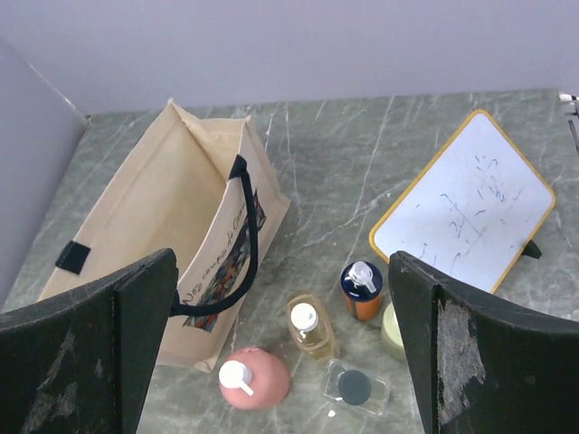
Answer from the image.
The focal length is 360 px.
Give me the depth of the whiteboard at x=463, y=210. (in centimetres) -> 54.0cm
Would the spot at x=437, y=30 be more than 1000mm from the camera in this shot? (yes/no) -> No
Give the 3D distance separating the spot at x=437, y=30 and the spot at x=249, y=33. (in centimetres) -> 35.1cm
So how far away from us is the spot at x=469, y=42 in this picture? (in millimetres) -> 650mm
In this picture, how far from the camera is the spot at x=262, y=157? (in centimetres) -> 56.0cm
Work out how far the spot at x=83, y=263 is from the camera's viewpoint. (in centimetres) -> 46.0cm
